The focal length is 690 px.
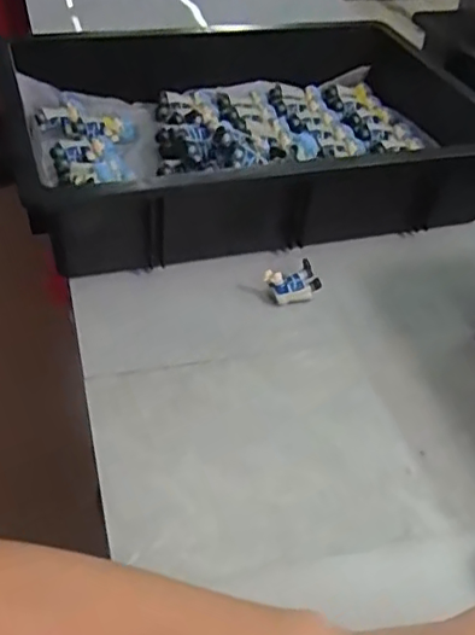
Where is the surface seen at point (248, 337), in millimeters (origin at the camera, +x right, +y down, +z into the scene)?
(9, 15, 534)

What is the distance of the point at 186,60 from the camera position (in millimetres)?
797

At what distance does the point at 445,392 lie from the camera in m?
0.517

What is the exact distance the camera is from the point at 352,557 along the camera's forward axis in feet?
1.324

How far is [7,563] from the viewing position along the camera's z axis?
0.963ft

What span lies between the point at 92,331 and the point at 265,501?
0.639ft

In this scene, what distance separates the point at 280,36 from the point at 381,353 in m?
0.481

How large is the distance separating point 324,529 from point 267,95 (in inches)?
21.46

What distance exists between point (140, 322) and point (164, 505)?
0.171 m

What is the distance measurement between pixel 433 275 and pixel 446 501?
0.254m

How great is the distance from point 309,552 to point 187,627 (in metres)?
0.139

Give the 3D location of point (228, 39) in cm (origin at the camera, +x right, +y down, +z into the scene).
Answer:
(-1.1, -32.3, 80.3)

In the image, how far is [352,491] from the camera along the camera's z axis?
0.440m

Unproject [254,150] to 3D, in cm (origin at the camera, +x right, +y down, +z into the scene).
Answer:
(1.6, -15.5, 63.8)

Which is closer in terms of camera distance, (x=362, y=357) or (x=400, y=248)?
(x=362, y=357)

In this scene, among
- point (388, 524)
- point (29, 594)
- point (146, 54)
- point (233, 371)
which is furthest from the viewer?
point (146, 54)

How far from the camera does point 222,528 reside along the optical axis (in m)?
0.411

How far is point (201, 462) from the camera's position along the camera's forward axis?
1.472 feet

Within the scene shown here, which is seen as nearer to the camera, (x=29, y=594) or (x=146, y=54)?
(x=29, y=594)

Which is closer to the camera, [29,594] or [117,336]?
[29,594]

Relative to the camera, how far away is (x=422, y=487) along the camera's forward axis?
44.7 cm

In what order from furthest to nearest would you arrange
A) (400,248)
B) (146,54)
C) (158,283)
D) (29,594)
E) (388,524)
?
(146,54), (400,248), (158,283), (388,524), (29,594)

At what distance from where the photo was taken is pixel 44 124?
0.717 metres
